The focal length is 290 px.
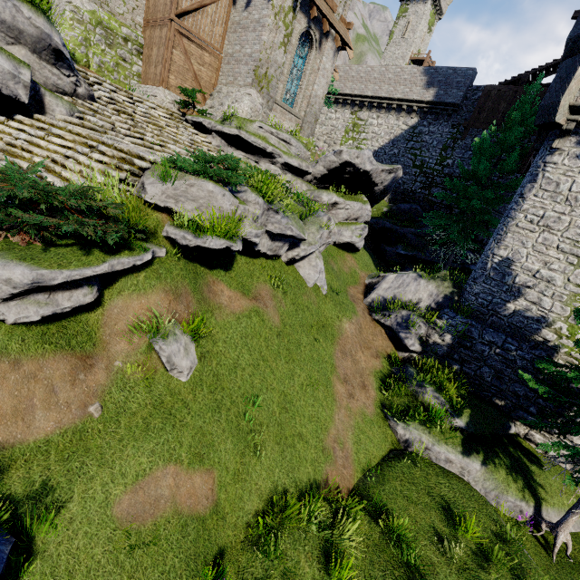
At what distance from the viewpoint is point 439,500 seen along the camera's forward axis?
8.30m

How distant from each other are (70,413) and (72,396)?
0.27 meters

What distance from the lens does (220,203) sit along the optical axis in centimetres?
718

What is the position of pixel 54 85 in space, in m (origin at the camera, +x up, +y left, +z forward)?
(6.50, 7.48, 9.22)

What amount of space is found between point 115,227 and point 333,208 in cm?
1351

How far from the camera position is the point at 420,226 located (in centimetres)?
2320

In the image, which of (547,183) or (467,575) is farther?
(547,183)

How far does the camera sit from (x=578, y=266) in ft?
34.0

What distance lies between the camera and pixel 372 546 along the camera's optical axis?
7.00 metres

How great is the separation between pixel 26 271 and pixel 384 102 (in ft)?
101

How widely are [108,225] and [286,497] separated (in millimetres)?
7206

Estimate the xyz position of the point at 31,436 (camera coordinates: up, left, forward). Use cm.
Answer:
(-228, 402, 451)

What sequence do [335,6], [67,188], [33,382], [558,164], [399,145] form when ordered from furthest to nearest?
[399,145], [335,6], [558,164], [67,188], [33,382]

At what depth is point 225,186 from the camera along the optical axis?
26.7ft

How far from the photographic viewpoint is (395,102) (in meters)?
26.1

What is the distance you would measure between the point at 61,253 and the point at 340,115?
31816mm

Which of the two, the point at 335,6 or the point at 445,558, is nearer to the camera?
the point at 445,558

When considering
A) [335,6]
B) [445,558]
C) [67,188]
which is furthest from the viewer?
[335,6]

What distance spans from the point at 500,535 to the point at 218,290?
10.1 metres

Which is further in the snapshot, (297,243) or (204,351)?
(297,243)

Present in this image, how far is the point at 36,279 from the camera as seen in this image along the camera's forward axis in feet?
14.5

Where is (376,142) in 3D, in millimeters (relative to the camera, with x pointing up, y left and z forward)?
(14131, -8305, 27828)

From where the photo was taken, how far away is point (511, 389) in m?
11.2
